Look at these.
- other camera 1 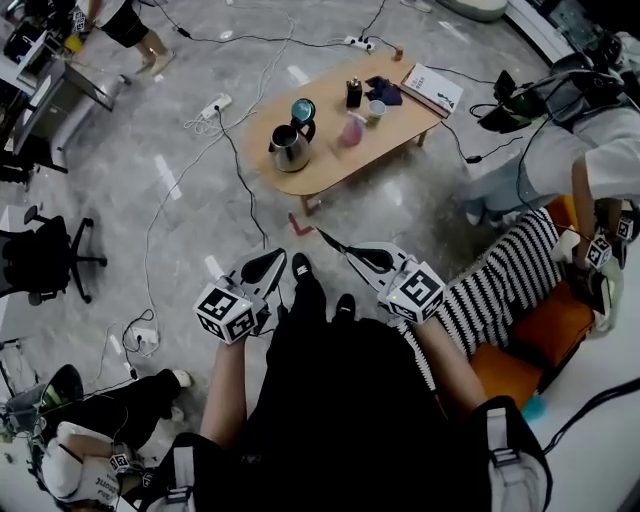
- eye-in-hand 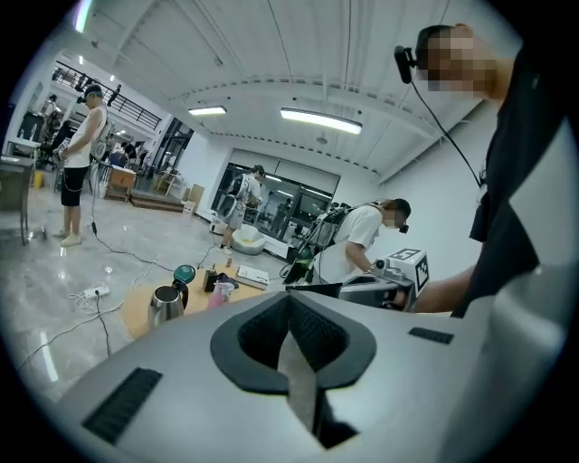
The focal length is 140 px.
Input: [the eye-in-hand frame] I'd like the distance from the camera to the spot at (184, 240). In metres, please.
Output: Maybe 2.10 meters.
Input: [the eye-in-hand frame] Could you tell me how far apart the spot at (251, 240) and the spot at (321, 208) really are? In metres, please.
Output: It's about 1.94 meters.
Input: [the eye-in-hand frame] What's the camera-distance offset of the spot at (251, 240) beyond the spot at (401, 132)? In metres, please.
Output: Roughly 1.74 meters.
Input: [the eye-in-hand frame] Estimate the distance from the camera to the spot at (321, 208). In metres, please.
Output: Estimated at 3.48 meters.
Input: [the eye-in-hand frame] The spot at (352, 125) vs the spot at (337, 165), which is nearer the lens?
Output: The spot at (352, 125) is nearer.
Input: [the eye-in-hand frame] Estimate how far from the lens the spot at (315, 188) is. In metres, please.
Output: 3.46 meters.
